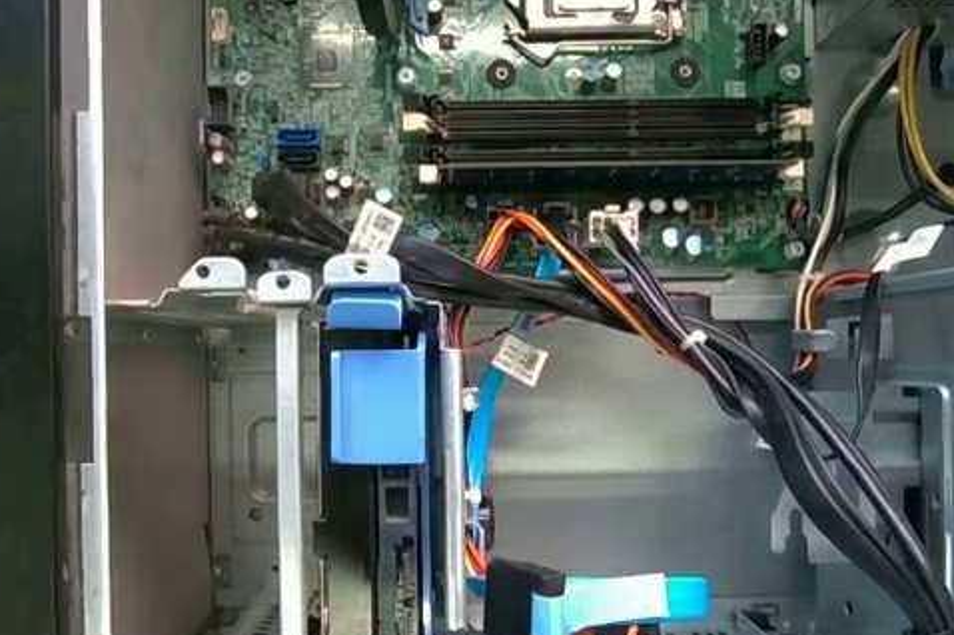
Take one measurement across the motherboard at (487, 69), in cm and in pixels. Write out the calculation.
Physical size ≈ 24.6 cm
Endpoints: (208, 69), (807, 69)
Size in the image = 807 − 208 = 599 px
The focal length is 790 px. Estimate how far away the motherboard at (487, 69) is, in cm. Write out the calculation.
Depth = focal length × physical size / size in the image = 790 × 24.6 / 599 = 32.4 cm
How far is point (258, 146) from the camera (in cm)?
32.1
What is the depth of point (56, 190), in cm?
16.5
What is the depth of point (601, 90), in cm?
32.1
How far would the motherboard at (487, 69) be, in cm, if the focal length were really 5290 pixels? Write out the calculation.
Depth = focal length × physical size / size in the image = 5290 × 24.6 / 599 = 217.3 cm
